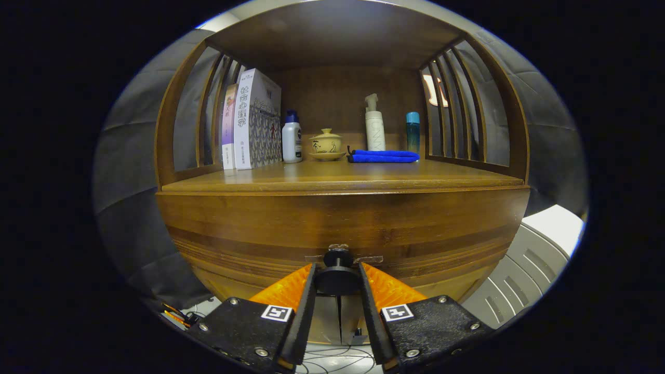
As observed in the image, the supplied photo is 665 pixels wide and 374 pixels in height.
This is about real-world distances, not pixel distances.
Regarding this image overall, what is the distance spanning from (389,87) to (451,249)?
20.09 inches

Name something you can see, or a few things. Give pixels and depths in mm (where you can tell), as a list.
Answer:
- teal bottle (412, 130): 355 mm
- white pump bottle (374, 127): 368 mm
- countertop stand books (252, 122): 265 mm
- white appliance (524, 270)
- saucer (327, 157): 357 mm
- folded blue cloth (383, 156): 311 mm

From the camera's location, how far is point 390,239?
0.141 metres

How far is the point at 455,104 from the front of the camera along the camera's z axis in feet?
0.839

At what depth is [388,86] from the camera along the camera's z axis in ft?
1.306

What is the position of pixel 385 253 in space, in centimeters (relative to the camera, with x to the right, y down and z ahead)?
(4.6, 6.4, 14.4)

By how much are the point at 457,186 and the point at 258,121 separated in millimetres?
351

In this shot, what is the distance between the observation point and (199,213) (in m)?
0.145

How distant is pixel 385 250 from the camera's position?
0.471 ft

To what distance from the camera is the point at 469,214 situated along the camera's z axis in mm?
131

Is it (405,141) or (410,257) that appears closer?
(410,257)

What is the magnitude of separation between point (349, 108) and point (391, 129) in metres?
0.141

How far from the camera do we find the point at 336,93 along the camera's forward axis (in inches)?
16.30

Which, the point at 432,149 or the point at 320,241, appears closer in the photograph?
the point at 320,241

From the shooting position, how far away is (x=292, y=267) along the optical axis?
153 millimetres

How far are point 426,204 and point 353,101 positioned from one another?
16.95 inches

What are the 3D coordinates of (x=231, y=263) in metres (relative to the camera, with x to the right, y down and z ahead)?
(-0.124, 0.095, 0.158)

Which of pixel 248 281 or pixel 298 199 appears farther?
pixel 248 281
